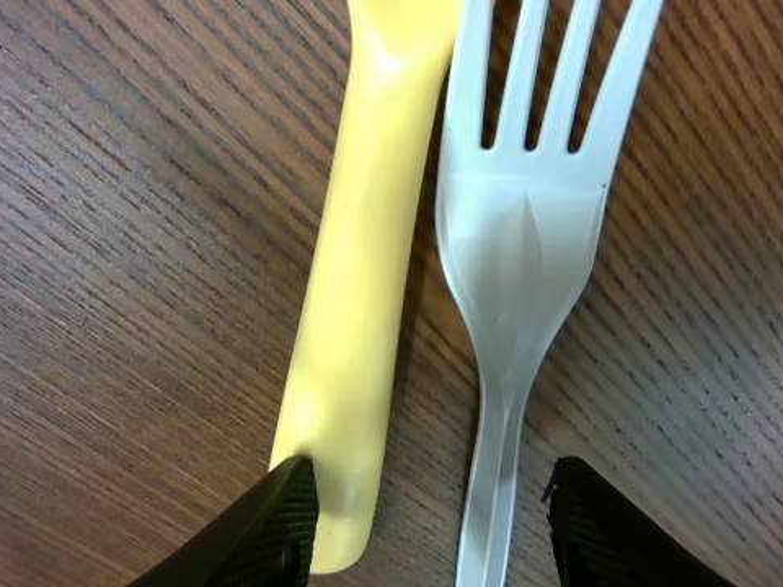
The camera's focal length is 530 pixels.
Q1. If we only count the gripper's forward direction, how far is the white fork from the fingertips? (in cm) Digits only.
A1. 1.1

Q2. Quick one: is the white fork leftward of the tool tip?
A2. No

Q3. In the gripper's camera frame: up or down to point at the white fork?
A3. up

